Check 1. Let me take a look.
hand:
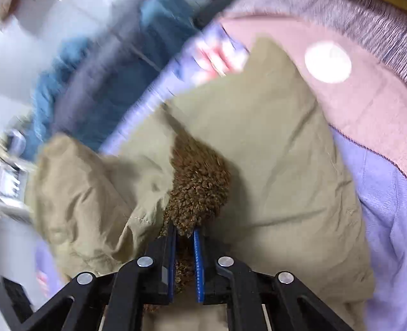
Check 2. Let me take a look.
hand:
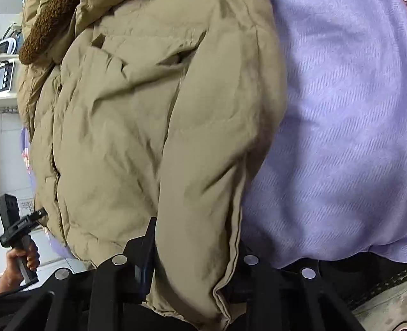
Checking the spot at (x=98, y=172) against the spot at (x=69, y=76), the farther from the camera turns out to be the spot at (x=69, y=76).
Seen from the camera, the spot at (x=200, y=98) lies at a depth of 3.7 inches.
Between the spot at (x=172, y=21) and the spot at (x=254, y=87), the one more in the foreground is the spot at (x=254, y=87).
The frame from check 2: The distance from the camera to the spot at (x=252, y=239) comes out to 4.8 inches.
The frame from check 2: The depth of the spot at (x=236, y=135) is 3.4 inches.
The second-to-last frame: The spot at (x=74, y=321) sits 1.4 inches from the camera.
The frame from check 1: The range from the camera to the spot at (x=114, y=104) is 31.0 inches.
